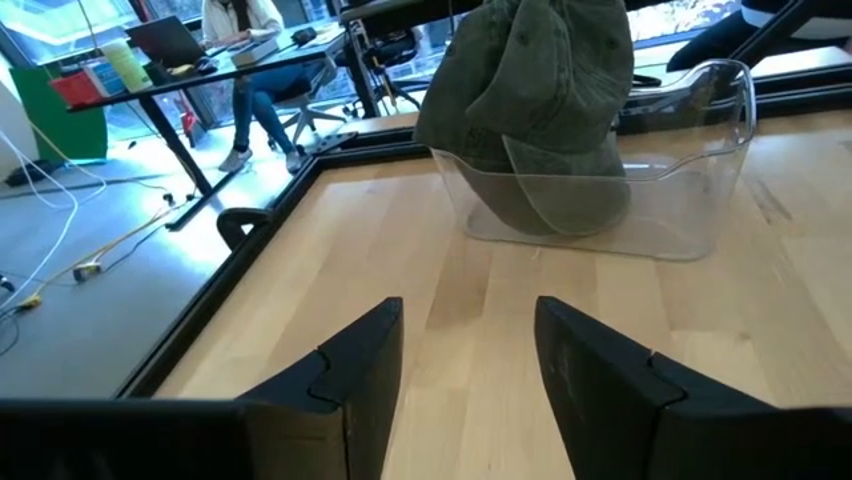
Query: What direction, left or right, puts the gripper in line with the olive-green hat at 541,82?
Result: I'd say right.
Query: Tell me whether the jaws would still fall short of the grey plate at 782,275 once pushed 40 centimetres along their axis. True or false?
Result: I can't answer that: there isn't a grey plate in the photo.
